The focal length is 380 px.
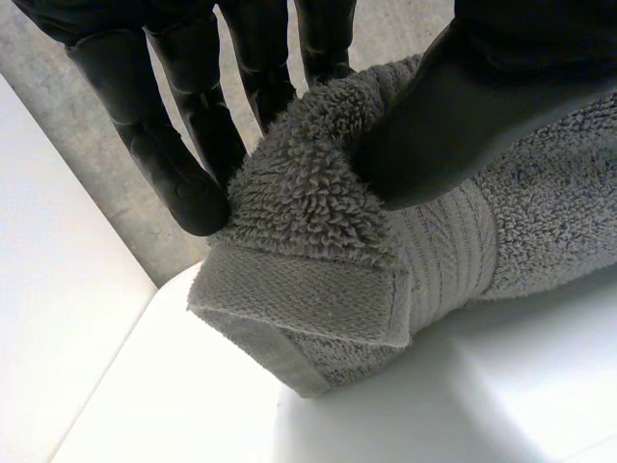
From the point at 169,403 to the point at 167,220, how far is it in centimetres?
40.0

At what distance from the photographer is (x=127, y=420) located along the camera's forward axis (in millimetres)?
300

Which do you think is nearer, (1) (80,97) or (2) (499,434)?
(2) (499,434)

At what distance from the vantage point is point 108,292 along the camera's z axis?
1.679 ft

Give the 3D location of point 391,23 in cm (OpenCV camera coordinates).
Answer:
(12.8, -32.9, 58.5)

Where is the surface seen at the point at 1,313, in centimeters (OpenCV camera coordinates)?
(-28.3, 7.3, 34.4)

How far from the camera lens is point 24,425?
309mm

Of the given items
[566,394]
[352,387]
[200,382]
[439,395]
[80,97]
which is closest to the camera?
[566,394]

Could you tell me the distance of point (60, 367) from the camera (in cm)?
37.2

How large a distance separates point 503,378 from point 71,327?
16.90 inches

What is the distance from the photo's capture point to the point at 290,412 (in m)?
0.214

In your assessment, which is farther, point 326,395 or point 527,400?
point 326,395

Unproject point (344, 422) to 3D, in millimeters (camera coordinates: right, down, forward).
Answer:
(18, 95, 190)

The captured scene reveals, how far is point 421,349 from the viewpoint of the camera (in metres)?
0.203

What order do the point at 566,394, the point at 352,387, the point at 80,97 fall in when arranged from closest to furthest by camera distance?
the point at 566,394, the point at 352,387, the point at 80,97

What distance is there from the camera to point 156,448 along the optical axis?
0.248 meters

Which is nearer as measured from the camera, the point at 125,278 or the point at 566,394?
the point at 566,394

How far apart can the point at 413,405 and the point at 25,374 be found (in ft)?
1.123

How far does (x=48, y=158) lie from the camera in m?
0.544

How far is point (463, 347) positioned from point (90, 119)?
0.613 metres

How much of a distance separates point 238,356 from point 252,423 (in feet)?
0.262

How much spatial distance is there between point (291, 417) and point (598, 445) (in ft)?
0.462

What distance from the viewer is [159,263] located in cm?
65.5
